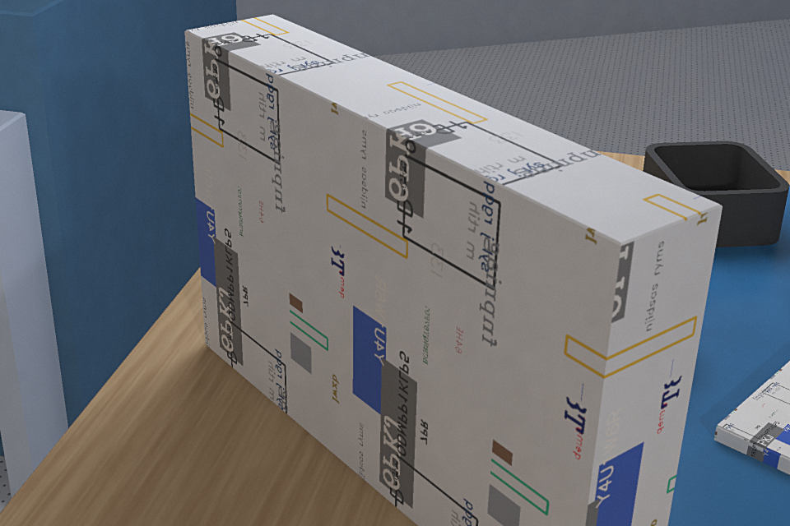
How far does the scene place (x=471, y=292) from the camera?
0.480 metres

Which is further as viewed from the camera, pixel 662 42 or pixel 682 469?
pixel 662 42

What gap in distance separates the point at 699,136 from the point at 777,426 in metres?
3.081

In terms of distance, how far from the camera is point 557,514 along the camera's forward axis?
47.5 centimetres

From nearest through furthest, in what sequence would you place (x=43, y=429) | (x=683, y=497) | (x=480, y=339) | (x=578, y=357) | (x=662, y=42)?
(x=578, y=357) → (x=480, y=339) → (x=683, y=497) → (x=43, y=429) → (x=662, y=42)

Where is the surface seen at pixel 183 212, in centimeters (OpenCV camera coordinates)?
(-43.0, -10.3, 233.0)

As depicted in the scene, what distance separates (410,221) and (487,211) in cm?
5.4

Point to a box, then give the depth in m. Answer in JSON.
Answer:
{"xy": [443, 284], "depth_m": 0.494}

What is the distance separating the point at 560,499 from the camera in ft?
1.545

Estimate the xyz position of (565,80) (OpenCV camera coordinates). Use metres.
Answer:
(0.600, -0.643, 4.031)

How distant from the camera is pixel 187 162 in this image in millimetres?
2318

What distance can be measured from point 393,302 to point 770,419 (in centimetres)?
24.5

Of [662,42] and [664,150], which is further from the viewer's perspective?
[662,42]

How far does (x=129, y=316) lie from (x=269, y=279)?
1575 millimetres

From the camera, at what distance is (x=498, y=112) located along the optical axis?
1.697 ft

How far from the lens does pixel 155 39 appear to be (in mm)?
2095

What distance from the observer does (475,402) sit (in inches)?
19.68

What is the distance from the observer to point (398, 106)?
521 millimetres
